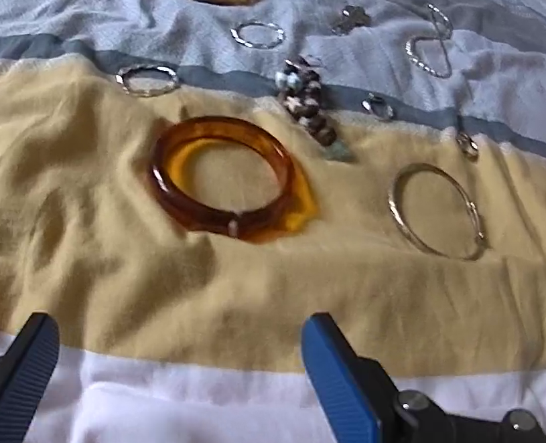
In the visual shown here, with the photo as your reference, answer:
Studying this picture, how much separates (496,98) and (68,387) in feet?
1.30

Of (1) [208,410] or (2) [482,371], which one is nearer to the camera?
(1) [208,410]

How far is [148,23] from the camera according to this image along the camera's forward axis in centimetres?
27.3

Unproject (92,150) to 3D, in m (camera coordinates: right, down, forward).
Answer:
(-0.091, -0.037, 0.193)

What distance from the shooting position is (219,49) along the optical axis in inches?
10.66

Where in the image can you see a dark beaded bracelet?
(308, 103)

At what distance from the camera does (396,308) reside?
0.18 meters

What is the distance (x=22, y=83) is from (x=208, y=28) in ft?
0.47

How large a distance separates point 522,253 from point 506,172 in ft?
0.24

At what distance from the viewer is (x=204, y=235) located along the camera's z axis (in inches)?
7.07

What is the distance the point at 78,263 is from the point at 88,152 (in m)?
0.06

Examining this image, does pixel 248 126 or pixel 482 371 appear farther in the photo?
pixel 248 126

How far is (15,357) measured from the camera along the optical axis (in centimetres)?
7.7

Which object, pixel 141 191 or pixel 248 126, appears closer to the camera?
pixel 141 191

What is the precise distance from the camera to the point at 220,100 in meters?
0.24

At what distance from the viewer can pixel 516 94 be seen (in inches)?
14.19

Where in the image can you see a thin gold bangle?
(439, 210)

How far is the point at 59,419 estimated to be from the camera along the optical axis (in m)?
0.12

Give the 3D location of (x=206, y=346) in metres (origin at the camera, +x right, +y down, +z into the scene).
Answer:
(-0.025, 0.050, 0.156)

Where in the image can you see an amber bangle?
(228,176)
